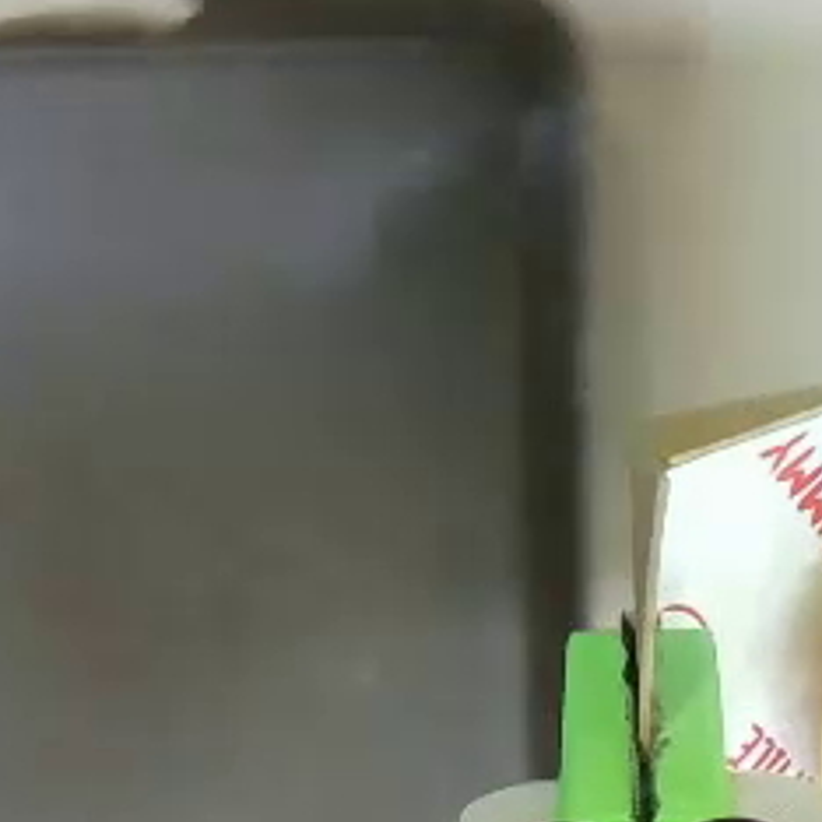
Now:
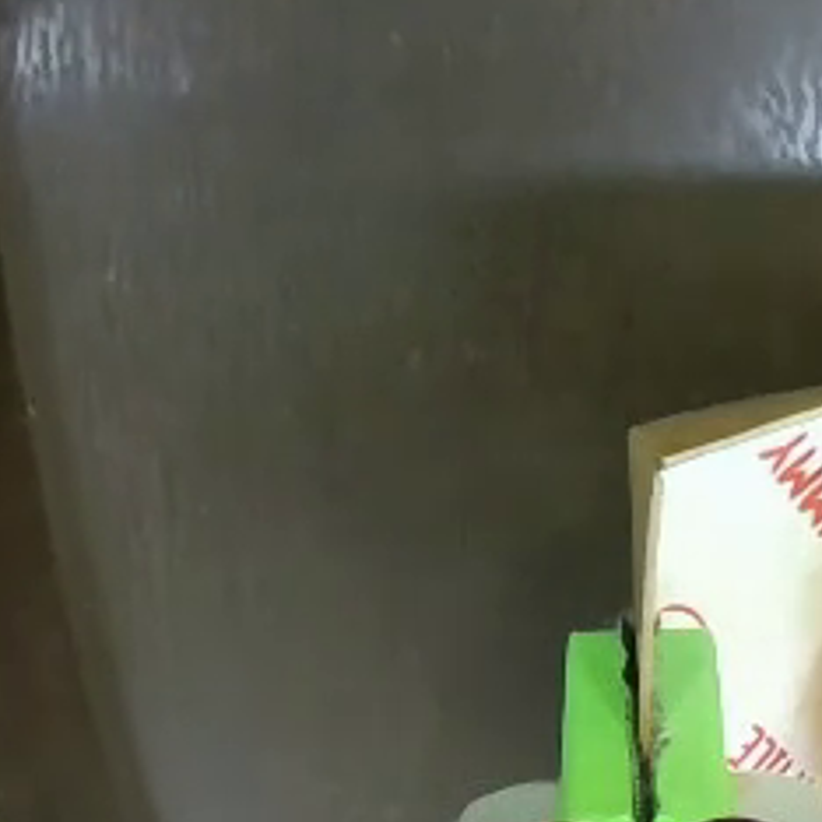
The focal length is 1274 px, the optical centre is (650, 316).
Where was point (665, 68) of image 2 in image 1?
[6, 136]
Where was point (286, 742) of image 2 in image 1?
out of view
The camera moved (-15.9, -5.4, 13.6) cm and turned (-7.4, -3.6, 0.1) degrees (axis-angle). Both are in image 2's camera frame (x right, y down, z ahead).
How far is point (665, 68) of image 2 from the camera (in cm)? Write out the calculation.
In image 1: (6, 136)
Lens distortion: too large to triangulate
Depth ≈ 18.3 cm
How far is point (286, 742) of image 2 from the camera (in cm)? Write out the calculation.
In image 1: out of view, so can't triangulate
Depth ≈ 22.5 cm
